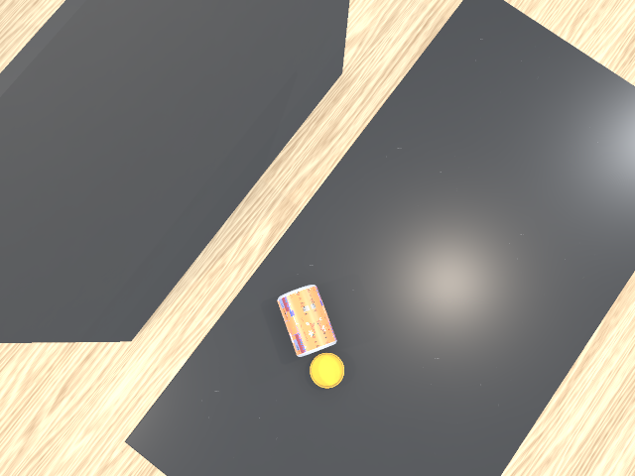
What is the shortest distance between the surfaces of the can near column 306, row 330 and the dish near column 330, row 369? 0.3 inches
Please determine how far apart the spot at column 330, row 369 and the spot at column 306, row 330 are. 4.2 inches
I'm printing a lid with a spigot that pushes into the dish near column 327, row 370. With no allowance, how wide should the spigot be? 2.3 inches
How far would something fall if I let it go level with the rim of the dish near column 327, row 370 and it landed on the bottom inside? 0.5 inches
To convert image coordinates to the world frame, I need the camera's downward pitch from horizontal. 80°
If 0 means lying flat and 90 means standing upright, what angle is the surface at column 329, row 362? 0°
